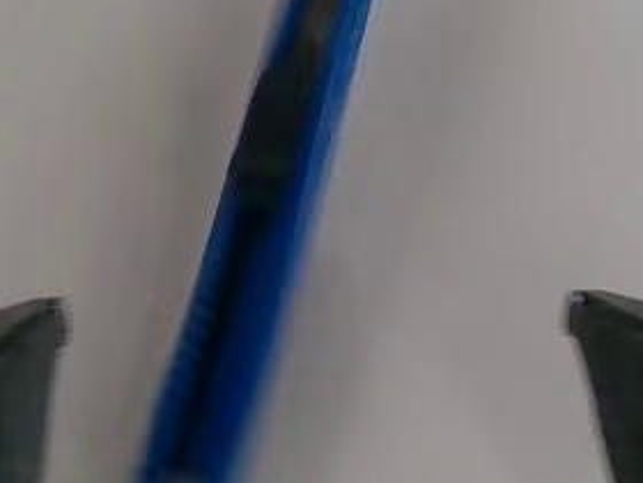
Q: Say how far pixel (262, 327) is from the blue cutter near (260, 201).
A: 0.7 inches
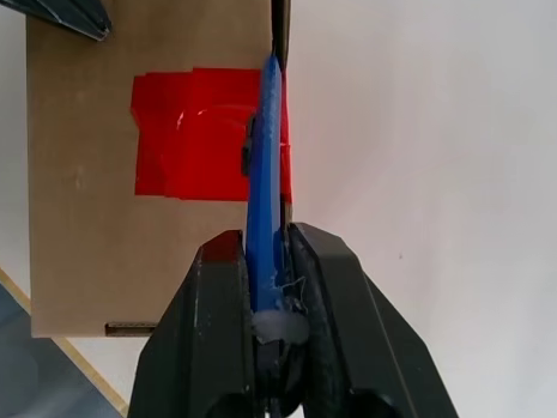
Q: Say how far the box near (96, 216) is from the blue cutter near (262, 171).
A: 2.6 inches
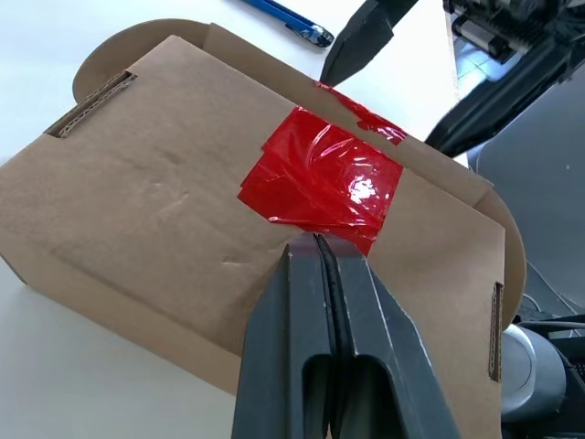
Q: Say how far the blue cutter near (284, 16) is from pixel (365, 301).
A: 12.3 inches
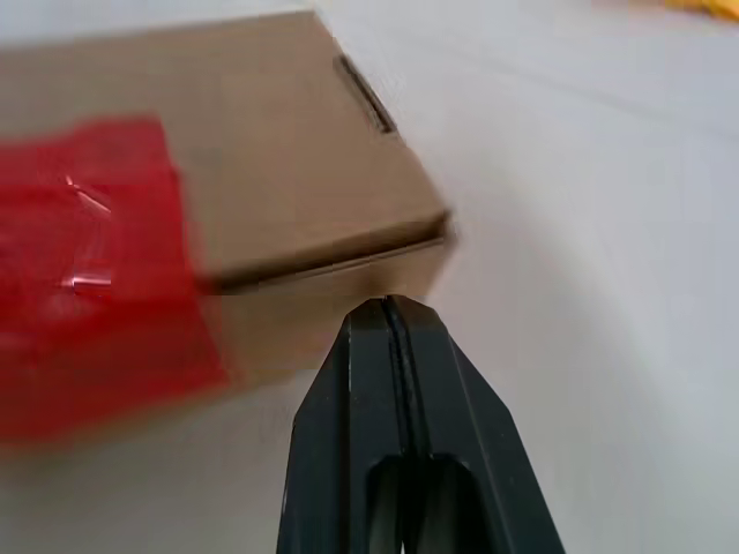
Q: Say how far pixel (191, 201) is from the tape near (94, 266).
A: 0.8 inches
